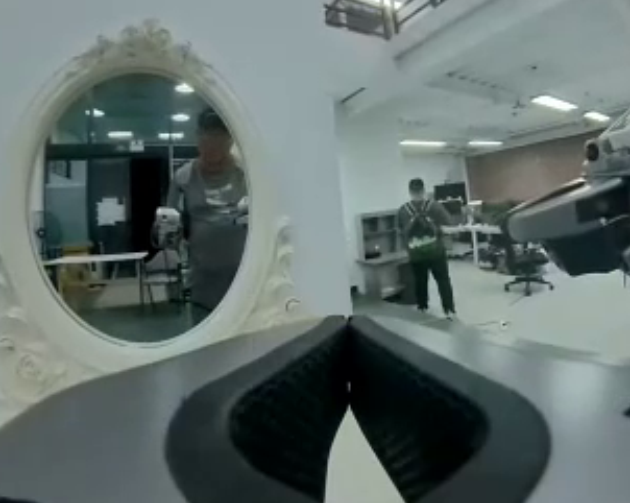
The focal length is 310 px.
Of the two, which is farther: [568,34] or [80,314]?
[568,34]

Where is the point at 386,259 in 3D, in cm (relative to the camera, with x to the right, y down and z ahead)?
(91.9, 12.5, 405.2)

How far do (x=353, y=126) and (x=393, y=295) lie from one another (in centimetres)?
227.8

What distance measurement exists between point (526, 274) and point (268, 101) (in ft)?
15.01

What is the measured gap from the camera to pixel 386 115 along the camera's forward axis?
4.07 meters

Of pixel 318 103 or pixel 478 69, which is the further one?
pixel 478 69

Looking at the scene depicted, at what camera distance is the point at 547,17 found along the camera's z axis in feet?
5.20

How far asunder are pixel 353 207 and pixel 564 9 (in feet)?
10.05

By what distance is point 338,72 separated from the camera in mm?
2691

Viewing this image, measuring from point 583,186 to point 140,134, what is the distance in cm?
73.7

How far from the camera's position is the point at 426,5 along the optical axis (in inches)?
98.83

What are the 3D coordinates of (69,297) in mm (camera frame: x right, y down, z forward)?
(-472, 113, 558)

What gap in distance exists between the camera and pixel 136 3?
489mm

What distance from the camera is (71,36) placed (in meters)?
0.45

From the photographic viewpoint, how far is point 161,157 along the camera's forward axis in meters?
0.62

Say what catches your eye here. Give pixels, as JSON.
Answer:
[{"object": "mirror", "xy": [134, 203]}]

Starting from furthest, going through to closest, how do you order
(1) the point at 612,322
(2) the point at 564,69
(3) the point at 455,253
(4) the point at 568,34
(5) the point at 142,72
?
(3) the point at 455,253 → (2) the point at 564,69 → (1) the point at 612,322 → (4) the point at 568,34 → (5) the point at 142,72

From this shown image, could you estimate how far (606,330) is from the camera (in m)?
2.26
